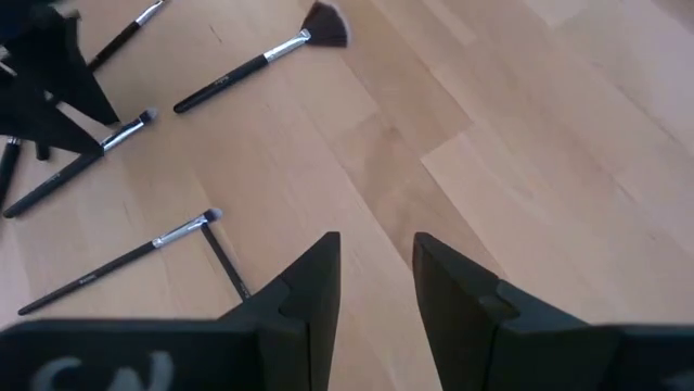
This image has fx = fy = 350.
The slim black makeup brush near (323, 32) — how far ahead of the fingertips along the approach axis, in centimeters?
Roughly 21.8 centimeters.

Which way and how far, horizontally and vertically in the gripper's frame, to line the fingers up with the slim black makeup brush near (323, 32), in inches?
Move 1.1 inches to the left and 3.2 inches up.

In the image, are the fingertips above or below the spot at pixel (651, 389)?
The fingertips appear above the spot at pixel (651, 389) in the image.

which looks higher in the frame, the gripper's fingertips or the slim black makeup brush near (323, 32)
In the frame, the slim black makeup brush near (323, 32) appears higher than the gripper's fingertips.

